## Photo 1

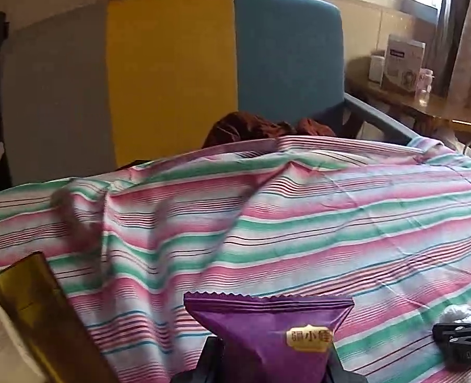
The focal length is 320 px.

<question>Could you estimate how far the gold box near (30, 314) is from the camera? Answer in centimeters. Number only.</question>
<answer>25.4</answer>
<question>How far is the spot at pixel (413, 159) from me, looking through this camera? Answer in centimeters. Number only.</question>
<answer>63.4</answer>
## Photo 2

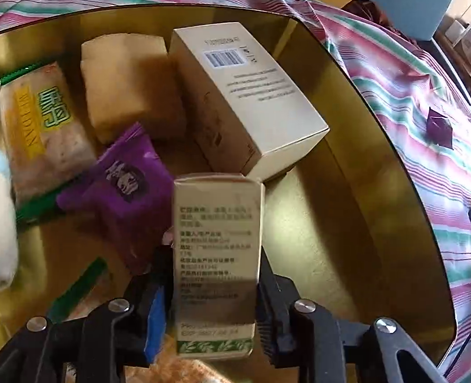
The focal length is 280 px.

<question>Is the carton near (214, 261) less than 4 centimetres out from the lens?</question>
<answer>no</answer>
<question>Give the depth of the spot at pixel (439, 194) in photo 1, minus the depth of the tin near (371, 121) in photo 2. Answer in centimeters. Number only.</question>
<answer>31.3</answer>
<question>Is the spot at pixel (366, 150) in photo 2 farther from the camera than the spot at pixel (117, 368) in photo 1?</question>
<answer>no</answer>
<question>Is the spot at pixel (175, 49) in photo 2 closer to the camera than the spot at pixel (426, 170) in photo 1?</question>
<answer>yes</answer>
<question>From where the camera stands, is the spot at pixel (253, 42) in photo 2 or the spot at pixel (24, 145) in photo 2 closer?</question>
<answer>spot at pixel (24, 145) in photo 2</answer>
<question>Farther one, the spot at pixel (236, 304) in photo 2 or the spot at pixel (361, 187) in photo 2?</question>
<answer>spot at pixel (361, 187) in photo 2</answer>
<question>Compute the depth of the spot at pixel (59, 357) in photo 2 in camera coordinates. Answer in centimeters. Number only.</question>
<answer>5.8</answer>
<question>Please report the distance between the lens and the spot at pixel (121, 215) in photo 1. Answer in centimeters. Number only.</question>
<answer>40.0</answer>
